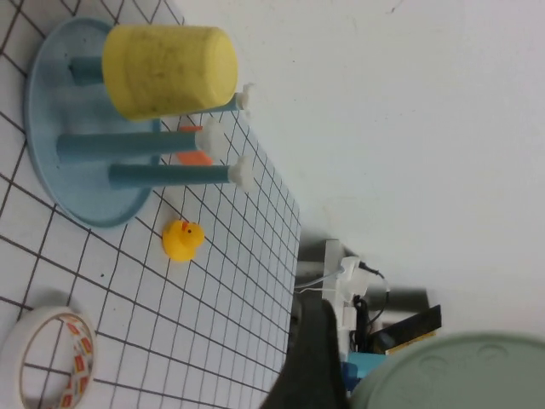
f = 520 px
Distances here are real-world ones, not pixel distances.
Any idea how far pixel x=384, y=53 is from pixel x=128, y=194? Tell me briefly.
The 3D distance between pixel x=384, y=53 and pixel x=128, y=194 comes to 0.356 m.
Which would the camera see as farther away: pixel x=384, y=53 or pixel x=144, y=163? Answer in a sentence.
Of pixel x=384, y=53 and pixel x=144, y=163, the more distant from the viewpoint is pixel x=384, y=53.
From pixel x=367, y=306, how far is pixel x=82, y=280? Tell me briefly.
Pixel x=367, y=306 and pixel x=82, y=280 are 1.061 m apart.
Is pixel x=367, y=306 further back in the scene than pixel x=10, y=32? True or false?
true
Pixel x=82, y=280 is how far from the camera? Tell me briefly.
Looking through the camera, pixel x=82, y=280 is about 0.437 m away.
